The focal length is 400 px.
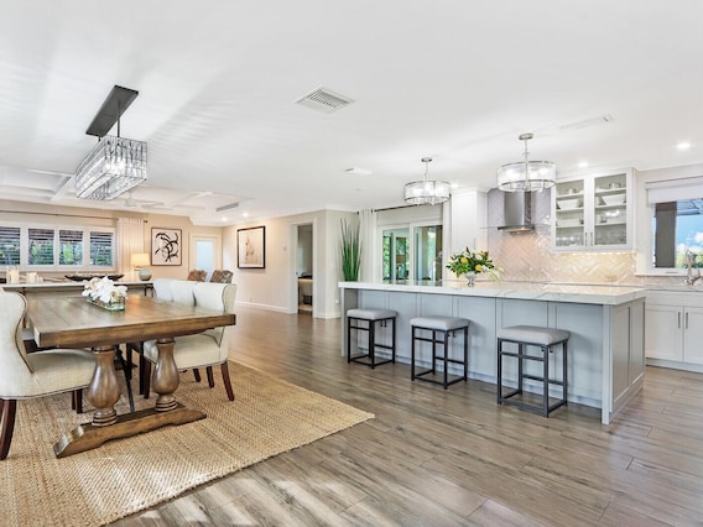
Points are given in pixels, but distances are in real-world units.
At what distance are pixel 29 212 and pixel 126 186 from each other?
262 inches

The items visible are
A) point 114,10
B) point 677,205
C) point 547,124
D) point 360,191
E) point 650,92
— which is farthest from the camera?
point 360,191

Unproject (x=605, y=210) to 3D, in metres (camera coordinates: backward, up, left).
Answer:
(-5.28, 0.68, -3.26)

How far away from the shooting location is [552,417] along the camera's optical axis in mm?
3012

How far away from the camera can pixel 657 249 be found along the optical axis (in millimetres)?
5159

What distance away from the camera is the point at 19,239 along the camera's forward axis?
336 inches

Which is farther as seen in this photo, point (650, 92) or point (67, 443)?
point (650, 92)

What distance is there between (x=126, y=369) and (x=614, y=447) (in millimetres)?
3639

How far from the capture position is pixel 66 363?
244 cm

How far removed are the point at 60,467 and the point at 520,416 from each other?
296 cm

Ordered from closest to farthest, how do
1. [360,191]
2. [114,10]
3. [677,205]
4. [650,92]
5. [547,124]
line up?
[114,10], [650,92], [547,124], [677,205], [360,191]

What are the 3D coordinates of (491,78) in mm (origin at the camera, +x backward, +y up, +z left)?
(-2733, 1238, -939)

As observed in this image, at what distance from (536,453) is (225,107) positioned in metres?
3.25

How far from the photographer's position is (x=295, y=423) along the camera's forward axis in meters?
2.81

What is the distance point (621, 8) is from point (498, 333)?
228 centimetres

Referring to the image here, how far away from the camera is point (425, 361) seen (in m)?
4.35

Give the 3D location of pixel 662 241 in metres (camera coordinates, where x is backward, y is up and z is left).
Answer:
(-5.14, 0.27, -3.87)

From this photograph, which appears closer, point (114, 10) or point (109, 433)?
point (114, 10)

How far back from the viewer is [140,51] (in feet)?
7.54

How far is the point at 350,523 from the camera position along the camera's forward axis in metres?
1.76

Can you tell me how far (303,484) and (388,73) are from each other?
2.50m

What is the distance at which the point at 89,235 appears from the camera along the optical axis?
935cm

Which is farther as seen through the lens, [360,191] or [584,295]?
[360,191]
